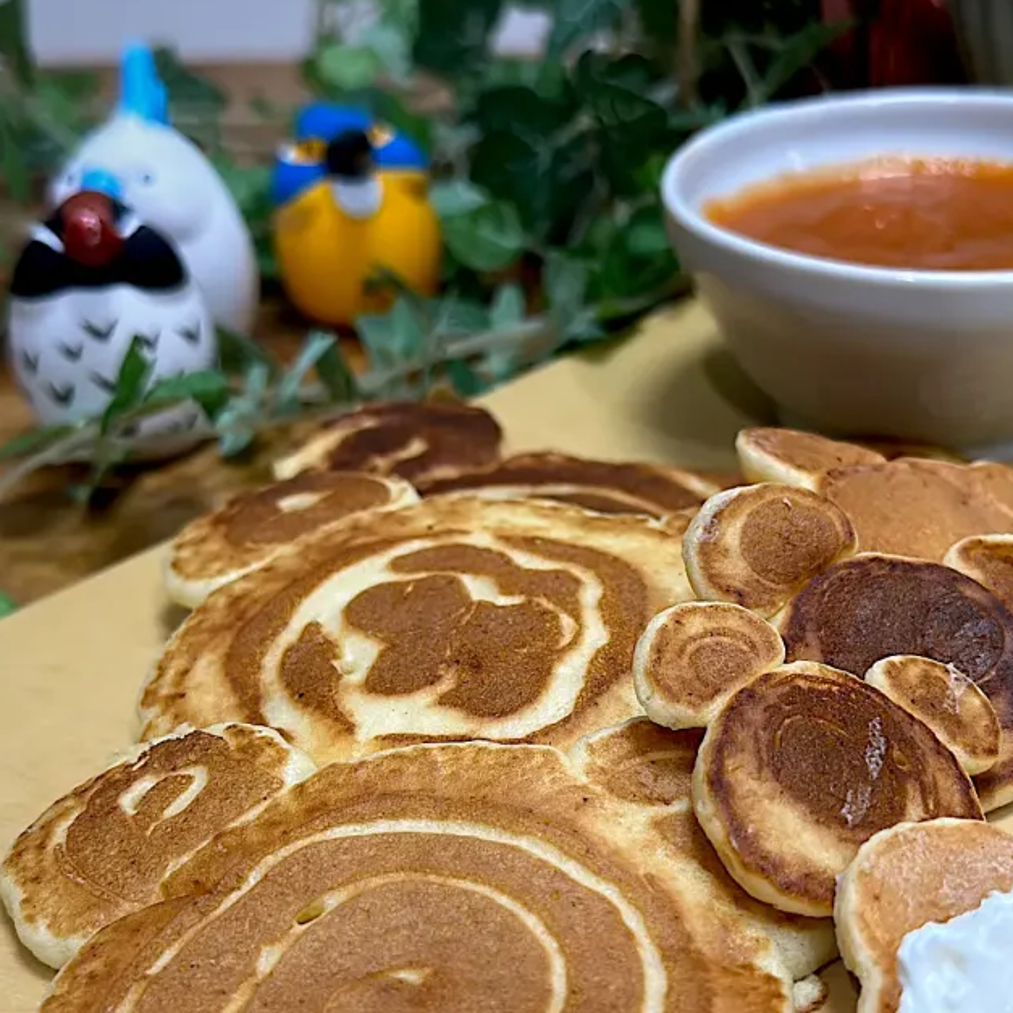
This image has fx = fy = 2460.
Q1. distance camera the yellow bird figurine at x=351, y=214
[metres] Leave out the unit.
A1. 0.580

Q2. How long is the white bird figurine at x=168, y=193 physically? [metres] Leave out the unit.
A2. 0.065

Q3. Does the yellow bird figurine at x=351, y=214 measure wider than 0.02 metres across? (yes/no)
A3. Yes.

